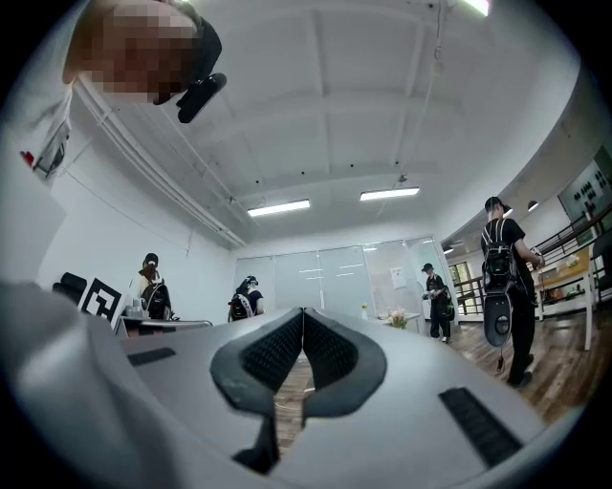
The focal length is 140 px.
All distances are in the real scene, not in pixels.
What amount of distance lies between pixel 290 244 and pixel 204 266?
2.15 m

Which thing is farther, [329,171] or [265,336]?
[329,171]

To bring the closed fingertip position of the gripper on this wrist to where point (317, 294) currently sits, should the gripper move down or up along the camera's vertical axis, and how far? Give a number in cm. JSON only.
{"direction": "down", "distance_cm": 118.2}

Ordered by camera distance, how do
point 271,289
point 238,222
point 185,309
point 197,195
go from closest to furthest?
point 185,309, point 197,195, point 271,289, point 238,222

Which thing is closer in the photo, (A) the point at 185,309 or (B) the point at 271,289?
(A) the point at 185,309

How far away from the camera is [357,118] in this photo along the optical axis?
198.9 centimetres

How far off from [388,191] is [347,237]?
5.031 feet

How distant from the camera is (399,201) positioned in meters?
3.59

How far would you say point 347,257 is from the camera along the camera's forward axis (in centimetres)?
335.7

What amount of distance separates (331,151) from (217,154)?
2.28 meters

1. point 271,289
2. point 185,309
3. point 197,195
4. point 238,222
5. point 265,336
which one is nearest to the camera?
point 265,336

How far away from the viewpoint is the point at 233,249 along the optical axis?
389.9 centimetres

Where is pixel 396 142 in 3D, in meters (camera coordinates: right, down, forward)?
(1.831, -1.968, 2.313)

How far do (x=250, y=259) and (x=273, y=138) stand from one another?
2909 millimetres

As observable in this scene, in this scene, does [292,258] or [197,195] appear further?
[292,258]

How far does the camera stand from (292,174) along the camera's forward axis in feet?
10.00

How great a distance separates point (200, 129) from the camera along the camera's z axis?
5.921 ft

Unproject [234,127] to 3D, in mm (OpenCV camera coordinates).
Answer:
(-1218, -1921, 1944)

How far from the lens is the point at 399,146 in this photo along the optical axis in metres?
2.40

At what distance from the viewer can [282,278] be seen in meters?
3.36

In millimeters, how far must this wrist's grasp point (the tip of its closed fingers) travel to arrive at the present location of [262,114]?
2792

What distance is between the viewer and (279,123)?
2.03 meters

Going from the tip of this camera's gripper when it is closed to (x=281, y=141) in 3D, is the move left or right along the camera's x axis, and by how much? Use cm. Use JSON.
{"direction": "left", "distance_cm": 44.4}

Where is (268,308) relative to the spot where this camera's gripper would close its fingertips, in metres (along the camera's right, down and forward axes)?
(-0.866, 1.553, 2.973)

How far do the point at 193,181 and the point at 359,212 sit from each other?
4.06 meters

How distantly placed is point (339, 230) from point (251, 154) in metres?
2.70

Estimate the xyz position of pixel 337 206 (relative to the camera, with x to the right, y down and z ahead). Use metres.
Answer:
(0.874, -0.927, 3.949)
